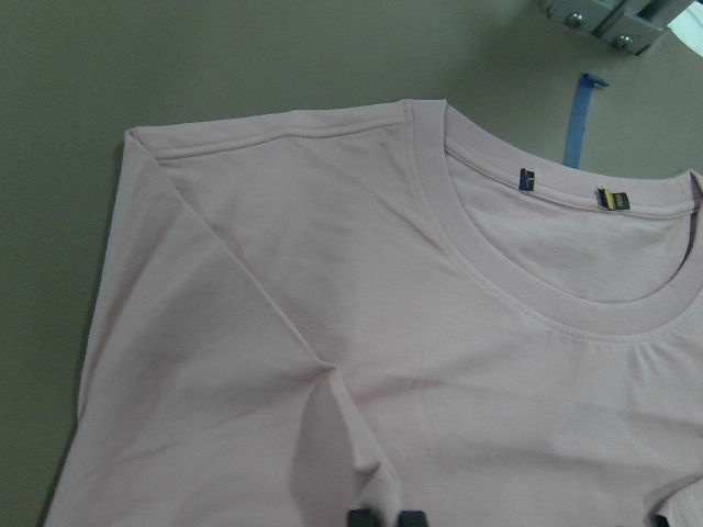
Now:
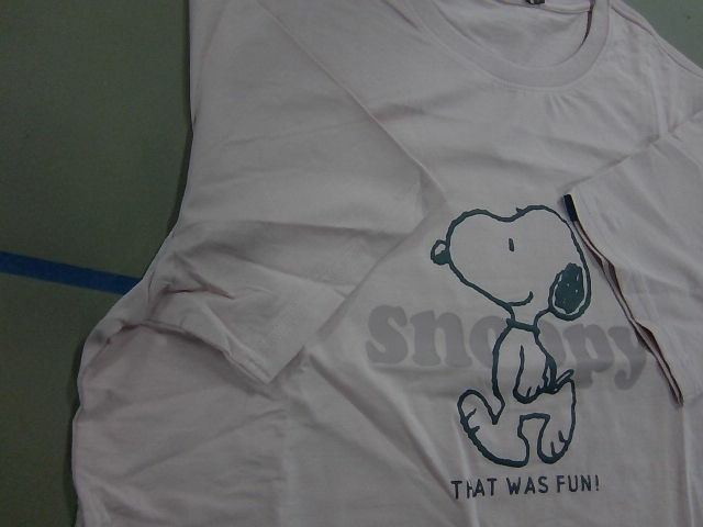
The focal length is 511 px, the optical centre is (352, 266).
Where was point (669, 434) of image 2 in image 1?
out of view
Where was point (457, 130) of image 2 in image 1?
[492, 409]
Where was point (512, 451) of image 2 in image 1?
out of view
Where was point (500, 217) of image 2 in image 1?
out of view
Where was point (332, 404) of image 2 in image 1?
out of view
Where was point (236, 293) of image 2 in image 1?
out of view
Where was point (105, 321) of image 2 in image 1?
out of view
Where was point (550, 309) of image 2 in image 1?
out of view
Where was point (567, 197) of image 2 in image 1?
[659, 517]
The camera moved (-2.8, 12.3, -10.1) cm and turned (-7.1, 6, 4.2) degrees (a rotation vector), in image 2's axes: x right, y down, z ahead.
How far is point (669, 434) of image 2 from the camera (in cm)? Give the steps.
Match in image 1: out of view, so can't triangulate
Depth by eye ≈ 35.3 cm
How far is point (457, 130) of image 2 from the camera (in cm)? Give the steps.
Match in image 1: (492, 409)
Lens distortion: small
Corrected for the turn = (492, 409) rotated by (7.1, -6, -4.2) degrees = (440, 332)
Shift in y = 332 − 130 = 202 px
Pixels from centre = 332 − 266 = 66 px
Depth = (focal length × move down − pixels from centre × move ahead) / shift = (511 × 12.3 − 66 × (-10.1)) / 202 = (6285.3 − (-666.6)) / 202 = 6951.9 / 202 = 34.4 cm
